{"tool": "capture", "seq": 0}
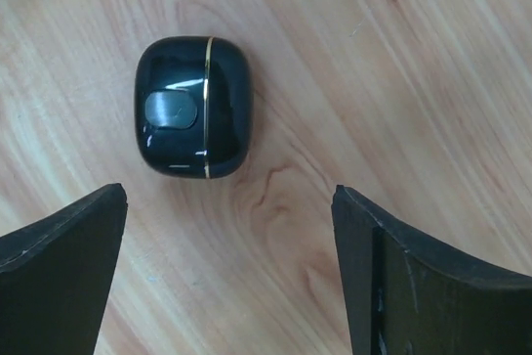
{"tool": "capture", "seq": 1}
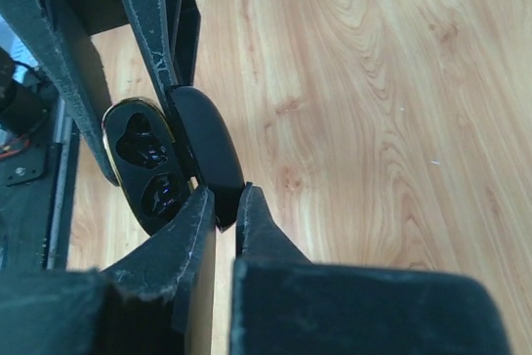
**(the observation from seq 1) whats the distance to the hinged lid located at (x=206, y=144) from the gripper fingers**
2.3 cm

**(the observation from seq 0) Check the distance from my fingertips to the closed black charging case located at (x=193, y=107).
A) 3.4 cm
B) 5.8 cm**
A

